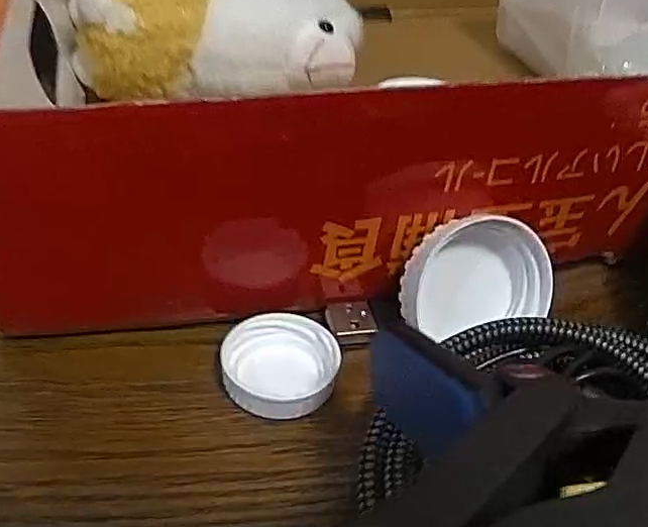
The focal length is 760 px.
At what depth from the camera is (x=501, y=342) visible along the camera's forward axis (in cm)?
18.6

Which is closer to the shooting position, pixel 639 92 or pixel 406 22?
pixel 639 92

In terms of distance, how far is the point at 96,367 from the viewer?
0.20 meters

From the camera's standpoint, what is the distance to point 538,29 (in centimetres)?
33.9

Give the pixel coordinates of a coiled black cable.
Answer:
(515, 348)

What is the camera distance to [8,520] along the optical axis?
0.16m

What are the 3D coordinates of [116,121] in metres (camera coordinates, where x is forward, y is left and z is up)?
(0.159, 0.045, 0.031)

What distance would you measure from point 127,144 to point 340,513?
9.8 cm

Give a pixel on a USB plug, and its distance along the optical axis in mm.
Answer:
[353,318], 213 mm

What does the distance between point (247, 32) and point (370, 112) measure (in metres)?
0.13

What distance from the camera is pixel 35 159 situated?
6.31 inches

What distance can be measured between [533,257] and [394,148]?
0.168 ft

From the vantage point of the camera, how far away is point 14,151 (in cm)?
15.8

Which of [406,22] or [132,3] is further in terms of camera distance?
[406,22]

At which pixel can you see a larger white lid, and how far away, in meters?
(479, 283), 0.201 meters

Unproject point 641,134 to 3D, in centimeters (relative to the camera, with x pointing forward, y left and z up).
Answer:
(20.5, -9.4, 3.3)

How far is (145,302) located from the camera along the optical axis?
198mm

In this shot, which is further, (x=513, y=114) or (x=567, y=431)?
(x=513, y=114)

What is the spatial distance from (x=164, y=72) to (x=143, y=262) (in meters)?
0.12

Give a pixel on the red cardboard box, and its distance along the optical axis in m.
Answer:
[262,216], 0.187 m

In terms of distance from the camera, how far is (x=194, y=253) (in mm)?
191

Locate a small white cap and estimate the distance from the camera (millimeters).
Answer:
[280, 365], 192 millimeters
